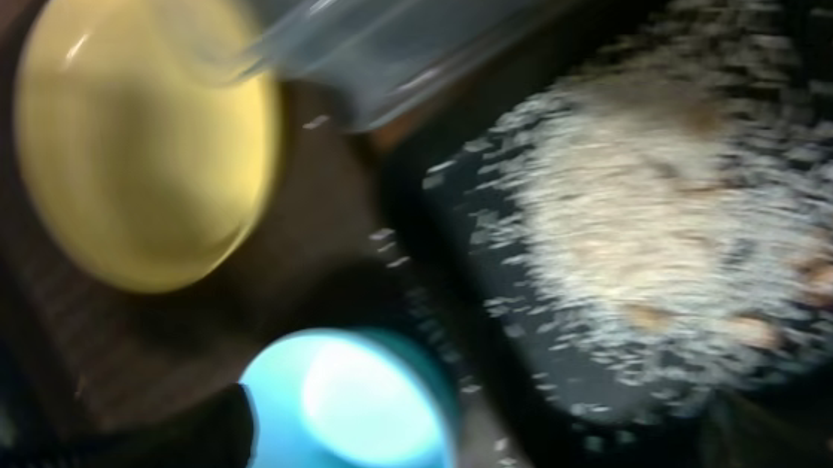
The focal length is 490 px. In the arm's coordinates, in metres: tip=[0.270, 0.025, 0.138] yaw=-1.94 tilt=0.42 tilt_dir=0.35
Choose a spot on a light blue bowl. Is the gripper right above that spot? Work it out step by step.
Light blue bowl: pixel (352, 464)
Where the gripper would land: (559, 292)
Offset right in the image ≈ -0.115 m
Offset up in the image ≈ -0.109 m
Image right, in the arm's axes = (cos(yaw), sin(yaw)) = (cos(-1.94), sin(-1.94)) = (-0.361, -0.933)
Image up, in the arm's axes = (-sin(yaw), cos(yaw)) = (0.933, -0.361)
Move = offset right × image right + offset up × image up = -0.115 × (-0.361, -0.933) + (-0.109) × (0.933, -0.361) = (-0.060, 0.147) m
New position = tip + move = (0.270, 0.025) + (-0.060, 0.147) = (0.210, 0.172) m
Length of the move = √((-0.060)² + 0.147²) = 0.159 m
Lined up (within 0.02 m)? 0.159 ≥ 0.02, so no
